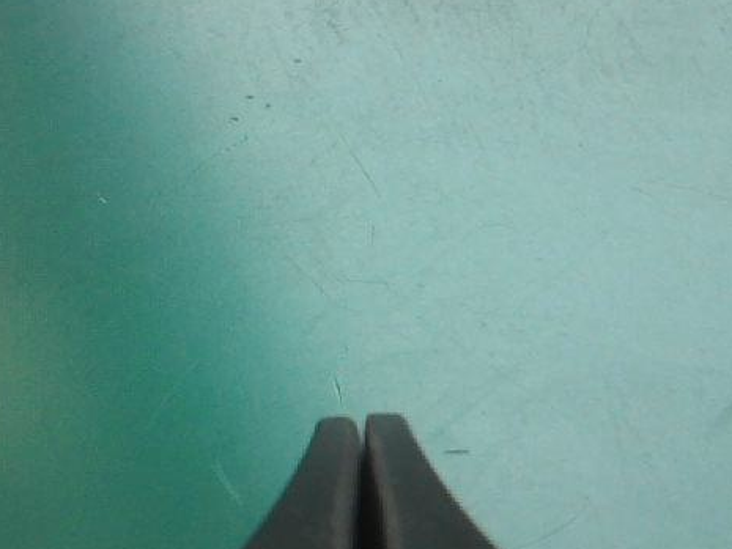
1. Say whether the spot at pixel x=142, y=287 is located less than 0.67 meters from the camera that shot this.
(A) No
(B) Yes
(B)
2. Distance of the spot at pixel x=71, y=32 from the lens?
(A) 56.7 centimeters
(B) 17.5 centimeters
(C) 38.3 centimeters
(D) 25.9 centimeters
(C)
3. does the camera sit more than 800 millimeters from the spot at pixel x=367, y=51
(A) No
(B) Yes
(A)
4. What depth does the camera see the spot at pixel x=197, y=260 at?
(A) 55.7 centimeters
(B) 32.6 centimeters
(B)
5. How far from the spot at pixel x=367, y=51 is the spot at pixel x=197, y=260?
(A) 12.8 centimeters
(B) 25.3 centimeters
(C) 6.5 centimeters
(A)
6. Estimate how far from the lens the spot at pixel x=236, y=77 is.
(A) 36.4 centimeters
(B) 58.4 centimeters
(A)
